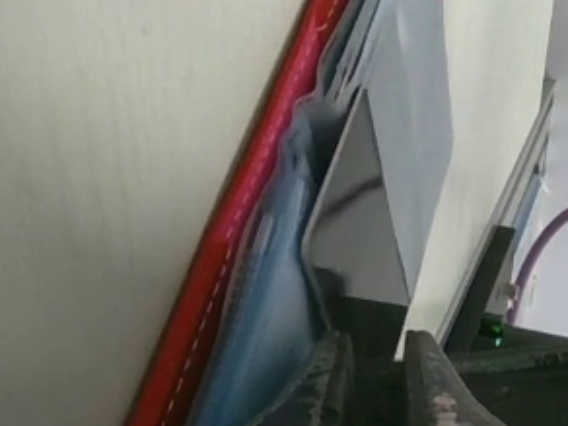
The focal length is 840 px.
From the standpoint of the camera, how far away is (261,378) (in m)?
0.13

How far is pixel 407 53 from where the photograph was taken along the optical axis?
0.18 m

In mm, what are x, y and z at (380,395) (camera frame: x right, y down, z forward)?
(18, 33, 152)

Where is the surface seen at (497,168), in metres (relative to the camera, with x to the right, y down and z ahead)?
(0.104, -0.022, 0.401)

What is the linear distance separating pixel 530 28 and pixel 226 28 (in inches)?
13.20

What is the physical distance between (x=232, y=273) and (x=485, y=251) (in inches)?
11.92

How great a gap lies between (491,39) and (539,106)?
0.23m

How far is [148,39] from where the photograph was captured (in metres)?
0.10

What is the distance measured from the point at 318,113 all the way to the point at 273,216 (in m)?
0.02

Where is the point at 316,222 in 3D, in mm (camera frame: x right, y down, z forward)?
(6, 2, 144)

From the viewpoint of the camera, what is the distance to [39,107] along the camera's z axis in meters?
0.09

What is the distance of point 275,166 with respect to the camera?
13.5 centimetres

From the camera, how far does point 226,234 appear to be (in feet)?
0.41

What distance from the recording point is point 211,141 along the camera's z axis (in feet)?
0.40

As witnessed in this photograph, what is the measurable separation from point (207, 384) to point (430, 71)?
11.1 cm

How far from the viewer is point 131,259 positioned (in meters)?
0.11

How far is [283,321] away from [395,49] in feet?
0.21

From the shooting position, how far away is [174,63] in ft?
0.36
